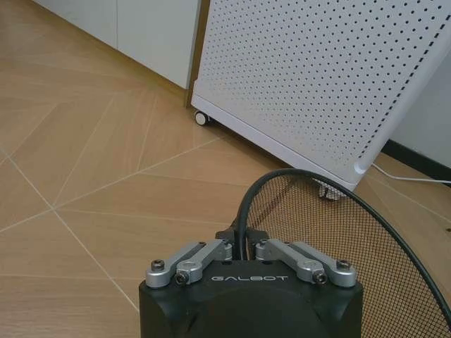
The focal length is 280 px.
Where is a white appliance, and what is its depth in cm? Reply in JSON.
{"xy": [317, 77], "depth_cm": 62.9}
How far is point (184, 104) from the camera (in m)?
1.022
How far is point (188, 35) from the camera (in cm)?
86.0
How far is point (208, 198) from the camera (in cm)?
67.0
